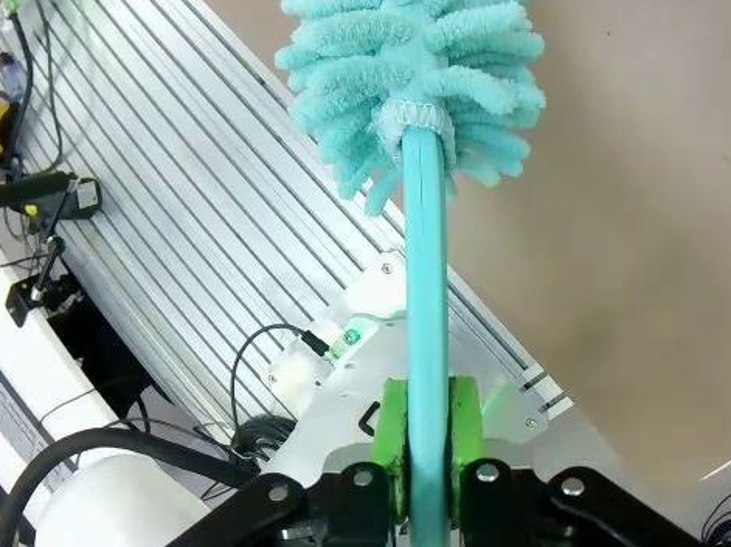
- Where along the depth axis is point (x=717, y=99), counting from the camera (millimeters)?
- 274 mm
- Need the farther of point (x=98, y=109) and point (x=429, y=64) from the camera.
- point (x=98, y=109)
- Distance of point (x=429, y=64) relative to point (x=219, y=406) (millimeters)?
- 667 mm
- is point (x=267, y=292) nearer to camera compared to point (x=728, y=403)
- no
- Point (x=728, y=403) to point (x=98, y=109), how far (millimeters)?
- 748 mm
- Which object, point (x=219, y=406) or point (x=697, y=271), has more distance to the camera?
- point (x=219, y=406)
